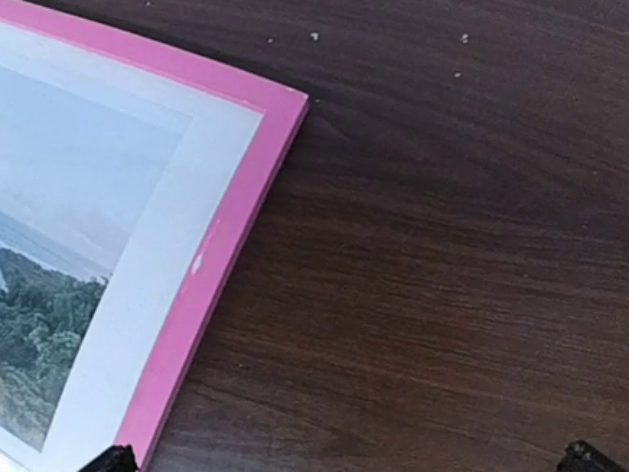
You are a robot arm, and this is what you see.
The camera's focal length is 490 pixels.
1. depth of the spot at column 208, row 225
About 28.4 cm.
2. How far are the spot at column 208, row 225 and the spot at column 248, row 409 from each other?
Roughly 11.0 cm in a straight line.
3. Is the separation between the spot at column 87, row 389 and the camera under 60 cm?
yes
